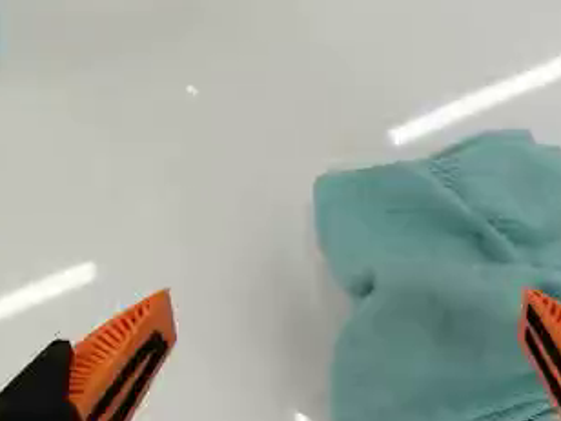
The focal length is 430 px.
Question: Which one is more distant from the lens: the green towel at pixel [452, 287] or the spot at pixel [299, 175]?
Options: the spot at pixel [299, 175] | the green towel at pixel [452, 287]
Answer: the spot at pixel [299, 175]

Question: Check which of the spot at pixel [102, 212] and the spot at pixel [459, 400] is farther from the camera.
Options: the spot at pixel [102, 212] | the spot at pixel [459, 400]
Answer: the spot at pixel [102, 212]

Question: What depth does the camera see the spot at pixel [84, 318] at?
Options: 598 mm | 350 mm
Answer: 350 mm

Question: Say the depth of the spot at pixel [177, 301].
Options: 597 mm | 339 mm
Answer: 339 mm

Question: How much distance separates the camera from the spot at pixel [19, 285]?
Options: 601 mm | 371 mm
Answer: 371 mm

Question: How far does the camera sit from the spot at pixel [270, 270]?
Options: 331 mm | 651 mm
Answer: 331 mm

